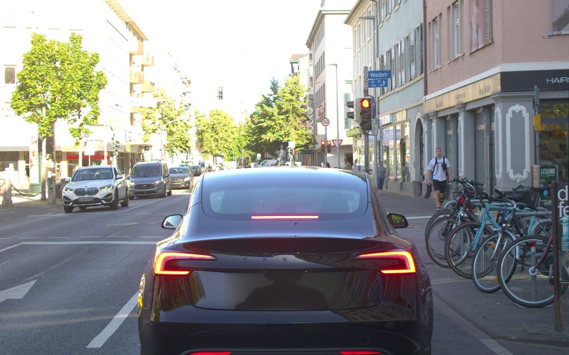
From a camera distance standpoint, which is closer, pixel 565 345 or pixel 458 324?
pixel 565 345

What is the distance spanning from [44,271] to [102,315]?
4.57 metres

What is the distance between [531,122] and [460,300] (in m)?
17.0

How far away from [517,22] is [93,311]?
1953cm

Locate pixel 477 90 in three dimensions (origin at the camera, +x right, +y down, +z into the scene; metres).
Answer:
(6.01, -2.55, 31.29)

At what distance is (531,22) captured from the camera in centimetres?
2706

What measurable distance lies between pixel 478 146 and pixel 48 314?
2398cm

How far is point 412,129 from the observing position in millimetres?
45980

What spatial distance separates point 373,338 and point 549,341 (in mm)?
3162

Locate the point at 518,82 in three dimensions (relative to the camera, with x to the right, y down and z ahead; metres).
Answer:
(6.29, -2.42, 27.10)

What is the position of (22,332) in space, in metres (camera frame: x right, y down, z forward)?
(-2.31, 1.40, 9.01)

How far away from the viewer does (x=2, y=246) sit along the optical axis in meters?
19.1

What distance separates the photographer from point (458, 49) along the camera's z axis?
115 feet

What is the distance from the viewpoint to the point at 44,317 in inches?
391

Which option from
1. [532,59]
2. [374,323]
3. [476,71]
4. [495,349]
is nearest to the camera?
[374,323]

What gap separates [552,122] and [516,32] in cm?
256

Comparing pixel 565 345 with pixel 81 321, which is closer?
pixel 565 345

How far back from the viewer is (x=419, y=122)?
43952 millimetres

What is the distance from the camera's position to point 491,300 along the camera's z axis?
10807mm

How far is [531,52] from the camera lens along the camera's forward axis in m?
27.1

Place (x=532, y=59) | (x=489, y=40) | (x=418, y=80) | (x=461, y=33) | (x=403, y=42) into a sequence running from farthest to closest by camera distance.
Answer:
1. (x=403, y=42)
2. (x=418, y=80)
3. (x=461, y=33)
4. (x=489, y=40)
5. (x=532, y=59)

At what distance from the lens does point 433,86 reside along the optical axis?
132 feet

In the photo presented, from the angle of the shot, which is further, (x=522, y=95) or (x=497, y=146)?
(x=497, y=146)
